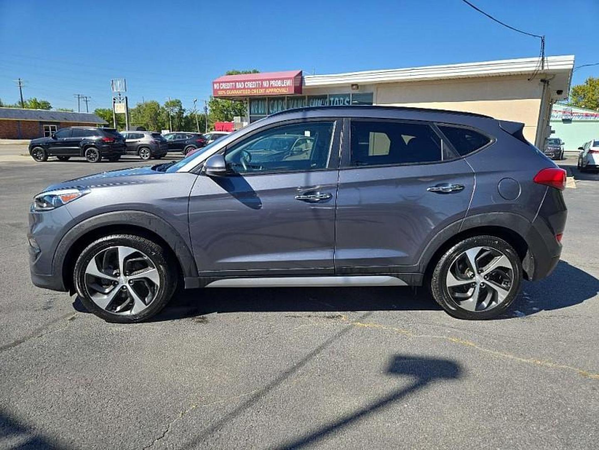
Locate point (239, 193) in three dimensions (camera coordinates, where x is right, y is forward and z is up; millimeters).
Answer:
(-491, 3244, 255)

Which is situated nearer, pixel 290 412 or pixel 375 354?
pixel 290 412

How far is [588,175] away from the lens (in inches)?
678

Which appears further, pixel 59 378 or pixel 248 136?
pixel 248 136

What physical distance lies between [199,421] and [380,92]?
16.5m

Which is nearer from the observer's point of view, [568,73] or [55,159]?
[568,73]

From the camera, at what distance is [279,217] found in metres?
3.26

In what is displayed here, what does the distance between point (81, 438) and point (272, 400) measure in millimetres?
1069

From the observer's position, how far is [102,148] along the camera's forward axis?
20641mm

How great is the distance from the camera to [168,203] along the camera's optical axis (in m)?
3.24

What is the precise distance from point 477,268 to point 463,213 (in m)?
0.54

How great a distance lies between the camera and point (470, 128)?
3.51 metres

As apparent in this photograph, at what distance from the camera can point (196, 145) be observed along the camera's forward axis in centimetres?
2689

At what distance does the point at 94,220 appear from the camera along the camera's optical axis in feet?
10.6

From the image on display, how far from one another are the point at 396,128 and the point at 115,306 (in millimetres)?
2914

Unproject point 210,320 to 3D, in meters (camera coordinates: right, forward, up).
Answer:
(-0.79, 3.51, -0.85)

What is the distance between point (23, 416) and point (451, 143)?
144 inches

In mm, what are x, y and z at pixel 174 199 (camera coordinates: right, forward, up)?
(-1028, 3242, 210)

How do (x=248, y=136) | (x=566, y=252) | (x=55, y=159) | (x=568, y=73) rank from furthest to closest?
1. (x=55, y=159)
2. (x=568, y=73)
3. (x=566, y=252)
4. (x=248, y=136)

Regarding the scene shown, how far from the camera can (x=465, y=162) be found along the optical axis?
3391 millimetres

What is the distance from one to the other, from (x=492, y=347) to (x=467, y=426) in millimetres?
1034

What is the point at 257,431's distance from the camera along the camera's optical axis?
7.23 ft

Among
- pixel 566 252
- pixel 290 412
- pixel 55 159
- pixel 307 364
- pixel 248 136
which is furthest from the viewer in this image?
pixel 55 159
